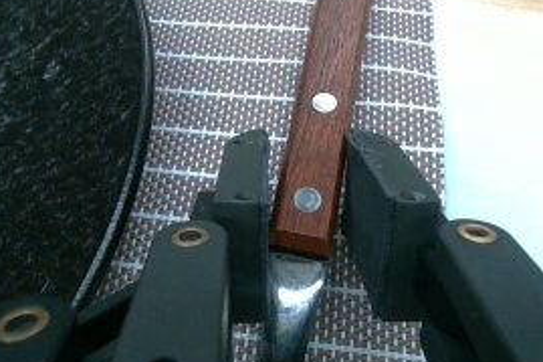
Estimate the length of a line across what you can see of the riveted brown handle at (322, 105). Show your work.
True span ≈ 1.2 cm
Edge pixels: (297, 101), (351, 110)
Apparent span = √((351 - 297)² + (110 - 101)²) = 55 px
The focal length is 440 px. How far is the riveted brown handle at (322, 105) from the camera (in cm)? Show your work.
Distance = focal length · true span / apparent span = 440 · 1.2 / 55 = 9.6 cm
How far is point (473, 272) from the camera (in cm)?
6.1
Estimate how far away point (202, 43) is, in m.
0.132
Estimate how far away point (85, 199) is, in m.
0.089
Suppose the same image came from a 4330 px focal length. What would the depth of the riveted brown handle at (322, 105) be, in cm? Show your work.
Distance = focal length · true span / apparent span = 4330 · 1.2 / 55 = 94.5 cm
